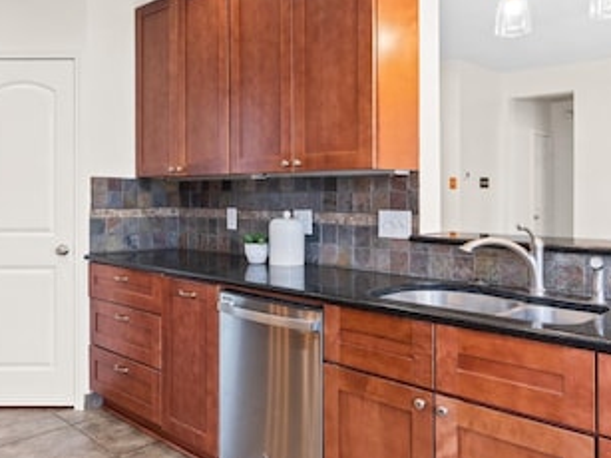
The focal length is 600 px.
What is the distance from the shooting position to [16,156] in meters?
3.40

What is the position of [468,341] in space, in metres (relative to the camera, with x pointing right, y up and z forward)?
(0.48, -0.32, 1.82)

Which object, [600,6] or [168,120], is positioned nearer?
[600,6]

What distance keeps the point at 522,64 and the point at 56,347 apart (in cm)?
573

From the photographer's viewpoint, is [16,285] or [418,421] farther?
[16,285]

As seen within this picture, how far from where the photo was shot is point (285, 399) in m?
2.38

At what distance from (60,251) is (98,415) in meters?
0.93

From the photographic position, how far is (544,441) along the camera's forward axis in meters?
1.67

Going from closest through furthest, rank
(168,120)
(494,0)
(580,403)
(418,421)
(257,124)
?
(580,403), (418,421), (257,124), (168,120), (494,0)

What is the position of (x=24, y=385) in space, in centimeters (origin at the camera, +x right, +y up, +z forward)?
(-160, -88, 347)

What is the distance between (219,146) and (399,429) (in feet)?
5.41

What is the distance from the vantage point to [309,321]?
7.42ft

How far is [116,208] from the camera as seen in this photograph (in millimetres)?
3607

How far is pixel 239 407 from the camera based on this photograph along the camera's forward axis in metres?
2.58

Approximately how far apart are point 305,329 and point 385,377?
0.37 m

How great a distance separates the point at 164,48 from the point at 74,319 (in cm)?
163

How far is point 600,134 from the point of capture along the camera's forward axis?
6.52m

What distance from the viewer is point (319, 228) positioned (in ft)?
10.2

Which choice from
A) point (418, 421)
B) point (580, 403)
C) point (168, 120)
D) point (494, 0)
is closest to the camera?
point (580, 403)

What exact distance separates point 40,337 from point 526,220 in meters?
6.01

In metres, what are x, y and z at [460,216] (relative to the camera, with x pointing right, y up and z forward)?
(1.74, 0.16, 6.88)

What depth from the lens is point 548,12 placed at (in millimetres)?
4928

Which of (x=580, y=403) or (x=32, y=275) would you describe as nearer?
(x=580, y=403)
